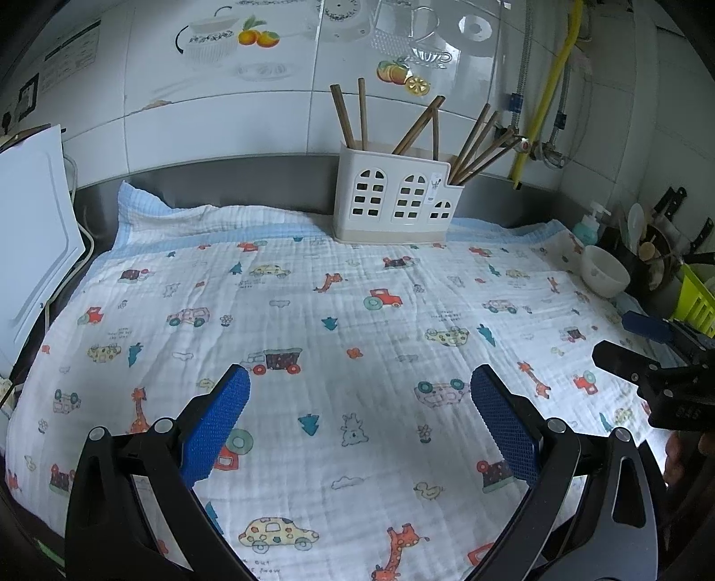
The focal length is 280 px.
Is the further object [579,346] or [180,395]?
[579,346]

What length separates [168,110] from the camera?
0.289 metres

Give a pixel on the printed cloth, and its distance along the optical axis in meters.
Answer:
(358, 313), 0.292 meters

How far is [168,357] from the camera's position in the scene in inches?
8.23

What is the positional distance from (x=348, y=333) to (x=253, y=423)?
127 millimetres

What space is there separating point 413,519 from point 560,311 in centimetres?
36.1

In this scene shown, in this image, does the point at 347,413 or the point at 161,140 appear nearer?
the point at 347,413

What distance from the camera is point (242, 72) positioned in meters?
0.294

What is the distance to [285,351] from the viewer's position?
0.240m

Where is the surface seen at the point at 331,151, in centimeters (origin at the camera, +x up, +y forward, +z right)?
(23.1, 42.2, -4.7)

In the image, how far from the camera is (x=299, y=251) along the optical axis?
375 millimetres

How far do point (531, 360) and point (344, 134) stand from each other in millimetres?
345

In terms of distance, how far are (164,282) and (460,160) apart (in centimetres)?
44.7

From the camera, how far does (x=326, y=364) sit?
236mm

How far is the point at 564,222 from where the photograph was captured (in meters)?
0.568

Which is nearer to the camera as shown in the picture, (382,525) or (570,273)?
(382,525)

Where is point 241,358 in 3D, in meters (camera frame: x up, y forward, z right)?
(-0.062, 0.227, -0.106)

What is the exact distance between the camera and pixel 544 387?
0.762 ft
